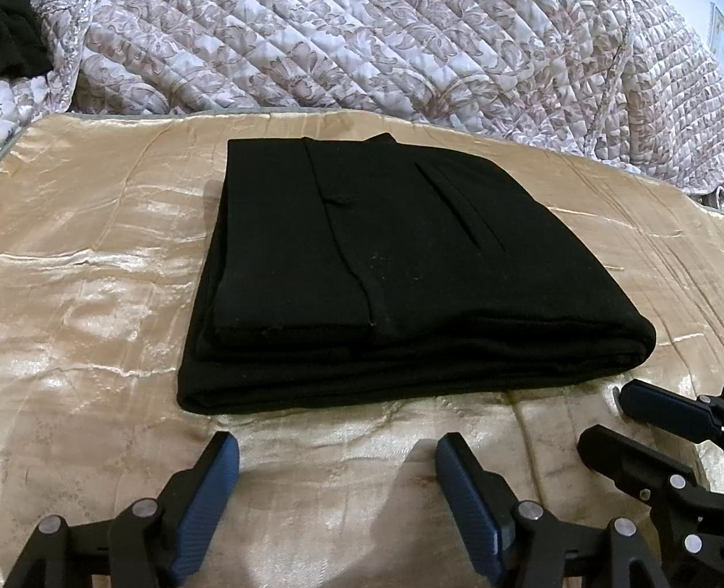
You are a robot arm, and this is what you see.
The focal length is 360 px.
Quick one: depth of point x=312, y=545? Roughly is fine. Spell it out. Three inches
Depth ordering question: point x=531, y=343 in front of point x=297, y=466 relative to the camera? No
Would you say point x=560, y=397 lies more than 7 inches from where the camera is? No
